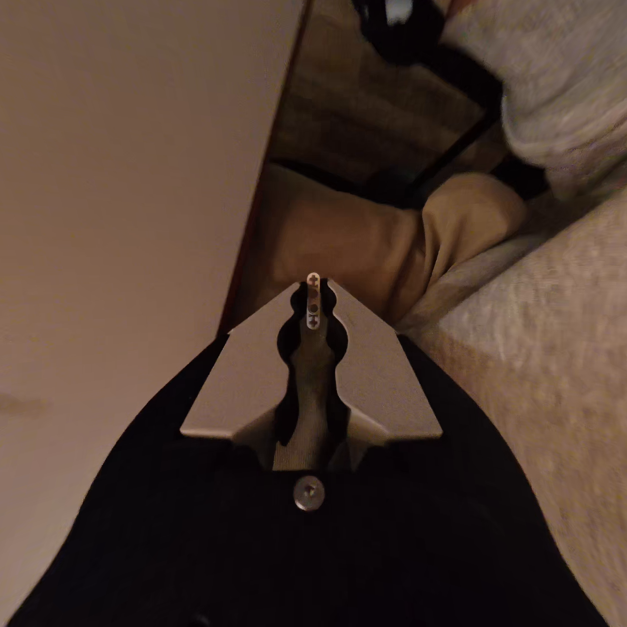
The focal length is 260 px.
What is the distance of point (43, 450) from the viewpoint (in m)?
0.10

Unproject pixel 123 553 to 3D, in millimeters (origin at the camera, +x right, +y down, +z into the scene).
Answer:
(-31, 39, 43)

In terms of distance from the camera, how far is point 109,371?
0.11 metres

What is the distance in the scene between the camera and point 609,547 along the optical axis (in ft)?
0.26

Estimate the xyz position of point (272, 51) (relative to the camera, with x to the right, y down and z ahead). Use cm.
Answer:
(-2.0, -12.7, 12.7)

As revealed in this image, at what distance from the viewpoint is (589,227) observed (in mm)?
102

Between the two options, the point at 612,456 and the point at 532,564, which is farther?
the point at 612,456

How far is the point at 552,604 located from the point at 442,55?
189 millimetres

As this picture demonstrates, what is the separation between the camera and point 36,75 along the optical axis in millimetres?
107

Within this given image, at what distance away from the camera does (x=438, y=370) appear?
0.270 ft

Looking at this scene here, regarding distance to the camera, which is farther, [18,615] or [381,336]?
[381,336]

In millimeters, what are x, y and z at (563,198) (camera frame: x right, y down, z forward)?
(149, -68, 157)

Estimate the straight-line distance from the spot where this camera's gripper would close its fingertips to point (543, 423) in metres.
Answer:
0.12

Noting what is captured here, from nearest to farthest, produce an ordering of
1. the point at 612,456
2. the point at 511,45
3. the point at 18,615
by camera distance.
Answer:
the point at 18,615, the point at 612,456, the point at 511,45

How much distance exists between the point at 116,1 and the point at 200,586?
20.3cm

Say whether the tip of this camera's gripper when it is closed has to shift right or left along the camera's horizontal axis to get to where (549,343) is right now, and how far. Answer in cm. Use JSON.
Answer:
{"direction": "right", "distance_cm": 8.9}

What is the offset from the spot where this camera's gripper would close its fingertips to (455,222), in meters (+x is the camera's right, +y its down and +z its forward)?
(0.096, -0.047, 0.026)

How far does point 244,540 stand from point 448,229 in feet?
0.64

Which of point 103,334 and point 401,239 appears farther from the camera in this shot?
point 401,239

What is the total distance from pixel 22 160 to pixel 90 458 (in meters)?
0.12

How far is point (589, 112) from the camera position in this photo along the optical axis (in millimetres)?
113

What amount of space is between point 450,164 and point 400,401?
1.14m

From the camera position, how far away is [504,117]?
0.484 feet

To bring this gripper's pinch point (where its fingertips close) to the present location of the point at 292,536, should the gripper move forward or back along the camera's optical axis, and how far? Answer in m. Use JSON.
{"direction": "back", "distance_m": 0.108}

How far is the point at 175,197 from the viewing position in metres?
0.12

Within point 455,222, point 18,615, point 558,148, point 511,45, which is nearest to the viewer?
point 18,615

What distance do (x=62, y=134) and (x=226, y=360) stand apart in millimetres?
119
